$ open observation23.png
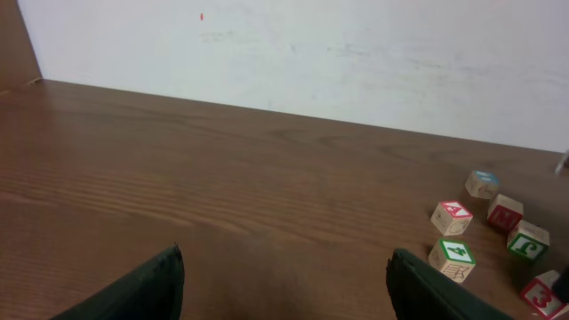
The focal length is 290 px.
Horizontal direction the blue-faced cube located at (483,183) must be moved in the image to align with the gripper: left.
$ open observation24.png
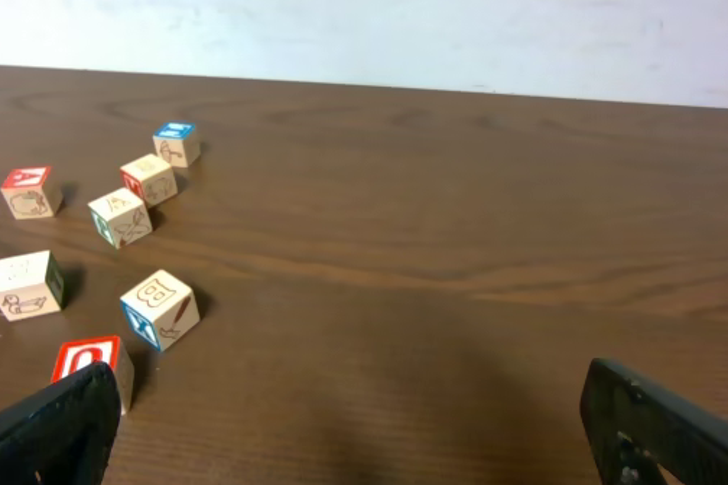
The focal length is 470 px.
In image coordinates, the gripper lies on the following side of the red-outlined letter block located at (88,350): right.
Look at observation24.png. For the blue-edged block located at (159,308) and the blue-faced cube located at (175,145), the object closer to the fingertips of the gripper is the blue-edged block.
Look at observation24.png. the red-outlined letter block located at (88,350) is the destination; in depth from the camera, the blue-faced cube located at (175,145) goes closer
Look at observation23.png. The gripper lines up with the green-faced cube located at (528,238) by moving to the right.
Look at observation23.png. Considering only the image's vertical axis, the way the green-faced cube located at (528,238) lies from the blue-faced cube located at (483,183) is down.
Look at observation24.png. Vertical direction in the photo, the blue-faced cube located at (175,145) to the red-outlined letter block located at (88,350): down.
